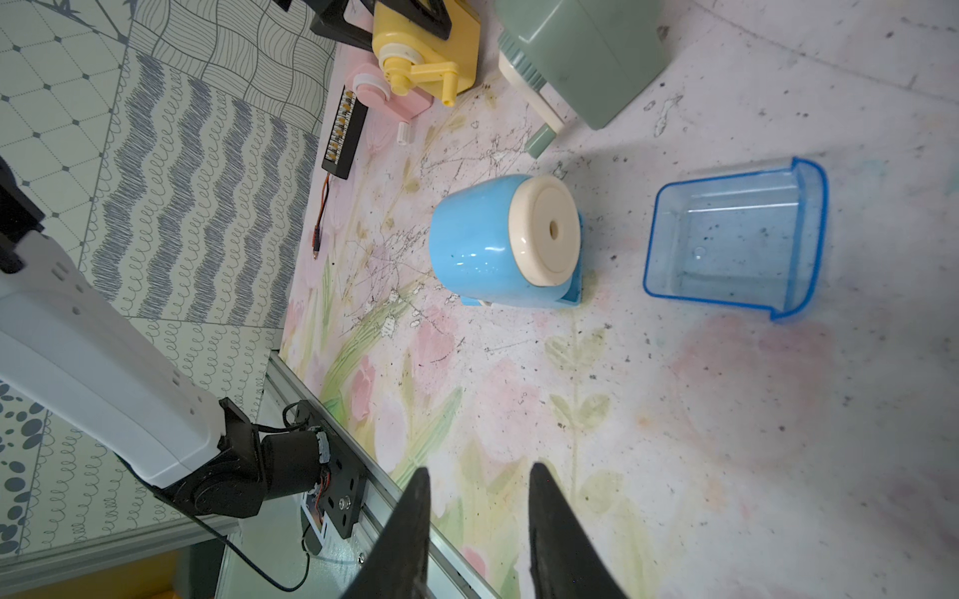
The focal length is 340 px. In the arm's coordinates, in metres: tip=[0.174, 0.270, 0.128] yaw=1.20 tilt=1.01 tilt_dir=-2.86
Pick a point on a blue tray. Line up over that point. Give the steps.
Blue tray: pixel (737, 235)
Spot straight below the gripper: (633, 445)
Gap right in the image: about 0.059 m
Gap up in the image: about 0.091 m
Image right, in the arm's axes = (cos(yaw), sin(yaw)) = (cos(1.20), sin(1.20)) = (0.362, 0.932)
Image up, in the arm's axes = (-sin(yaw), cos(yaw)) = (-0.932, 0.362)
Move = gap right * image right + gap up * image up = 0.059 * (0.362, 0.932) + 0.091 * (-0.932, 0.362) = (-0.063, 0.088) m
Goal = tip + move = (0.174, 0.270) + (-0.063, 0.088) = (0.111, 0.358) m
Length of the move = sqrt((-0.063)^2 + 0.088^2) = 0.108 m
Lined up to begin with (within 0.02 m)? 0.108 >= 0.02, so no
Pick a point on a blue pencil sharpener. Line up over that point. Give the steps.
Blue pencil sharpener: pixel (504, 229)
Spot straight below the gripper: (633, 445)
Gap right in the image: about -0.013 m
Gap up in the image: about 0.088 m
Image right, in the arm's axes = (cos(yaw), sin(yaw)) = (cos(1.20), sin(1.20)) = (0.362, 0.932)
Image up, in the arm's axes = (-sin(yaw), cos(yaw)) = (-0.932, 0.362)
Move = gap right * image right + gap up * image up = -0.013 * (0.362, 0.932) + 0.088 * (-0.932, 0.362) = (-0.087, 0.020) m
Goal = tip + move = (0.174, 0.270) + (-0.087, 0.020) = (0.087, 0.290) m
Length of the move = sqrt((-0.087)^2 + 0.020^2) = 0.089 m
Lined up to begin with (within 0.02 m)? 0.089 >= 0.02, so no
